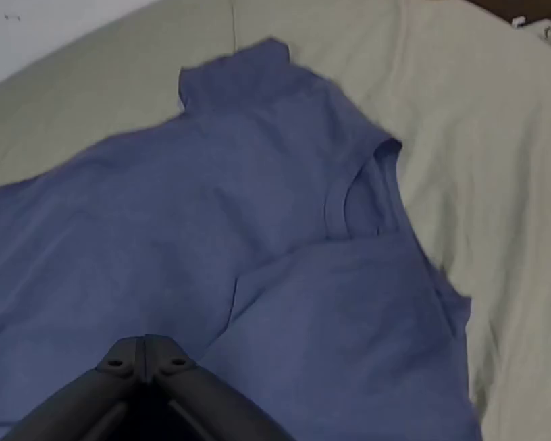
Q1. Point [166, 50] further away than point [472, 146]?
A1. yes

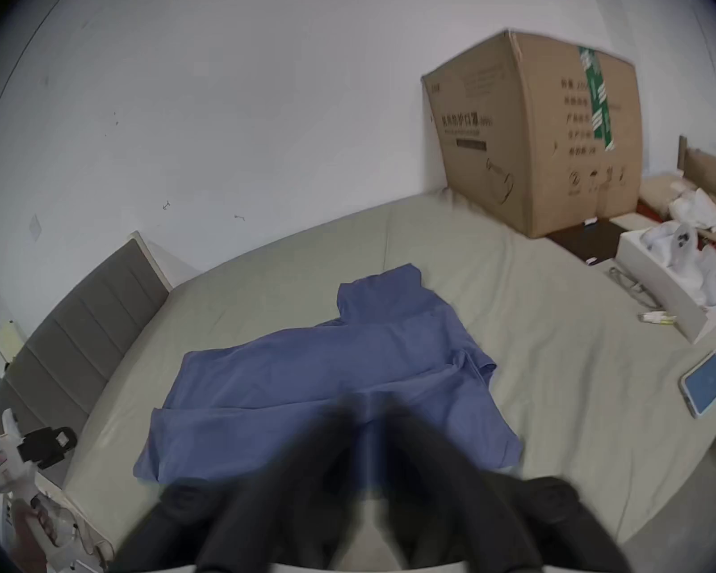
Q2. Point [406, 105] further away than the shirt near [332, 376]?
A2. yes

